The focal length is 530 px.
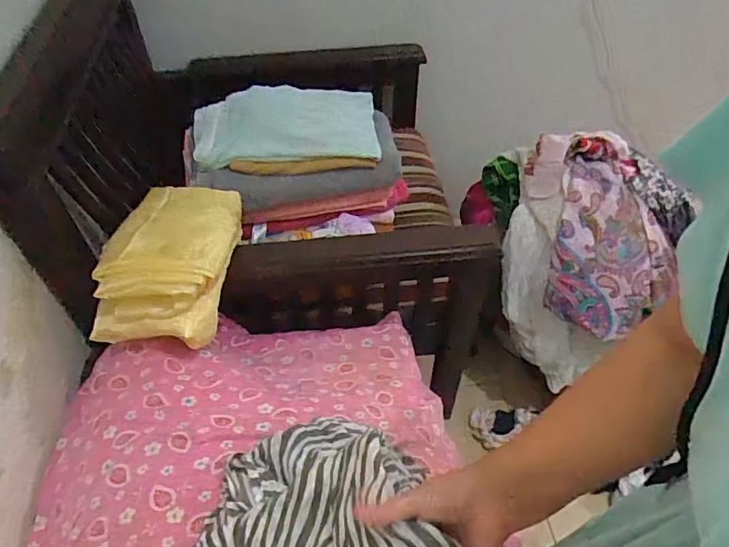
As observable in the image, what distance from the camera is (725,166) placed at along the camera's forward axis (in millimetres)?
279

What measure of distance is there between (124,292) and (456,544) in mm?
483

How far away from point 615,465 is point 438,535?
0.138 m

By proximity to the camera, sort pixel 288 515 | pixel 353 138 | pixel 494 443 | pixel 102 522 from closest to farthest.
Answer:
pixel 288 515 → pixel 102 522 → pixel 353 138 → pixel 494 443

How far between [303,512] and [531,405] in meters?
0.847

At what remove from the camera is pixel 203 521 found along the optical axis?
0.534 metres

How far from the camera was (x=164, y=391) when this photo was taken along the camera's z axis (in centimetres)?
65.3

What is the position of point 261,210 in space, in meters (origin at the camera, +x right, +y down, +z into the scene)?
(-0.175, -0.106, 0.897)

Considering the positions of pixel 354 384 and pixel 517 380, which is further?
pixel 517 380

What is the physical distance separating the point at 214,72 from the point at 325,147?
1.432 feet

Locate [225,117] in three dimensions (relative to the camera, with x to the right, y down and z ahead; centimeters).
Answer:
(-22.5, -25.1, 85.3)

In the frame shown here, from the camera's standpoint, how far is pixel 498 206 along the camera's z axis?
1061 millimetres

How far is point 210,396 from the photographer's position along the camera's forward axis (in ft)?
2.155

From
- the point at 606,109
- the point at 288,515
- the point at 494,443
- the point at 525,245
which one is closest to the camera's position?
the point at 288,515

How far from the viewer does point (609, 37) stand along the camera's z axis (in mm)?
1194

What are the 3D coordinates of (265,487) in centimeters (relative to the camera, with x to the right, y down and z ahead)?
(-10.1, 21.8, 53.8)

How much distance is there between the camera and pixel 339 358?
2.627 feet

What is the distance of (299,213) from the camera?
909 millimetres

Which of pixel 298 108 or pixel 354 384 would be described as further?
pixel 298 108

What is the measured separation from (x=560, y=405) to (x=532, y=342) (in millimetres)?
659

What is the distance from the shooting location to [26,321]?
67.6 cm

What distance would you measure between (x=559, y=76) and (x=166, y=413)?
3.570ft

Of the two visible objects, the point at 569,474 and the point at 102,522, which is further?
the point at 102,522
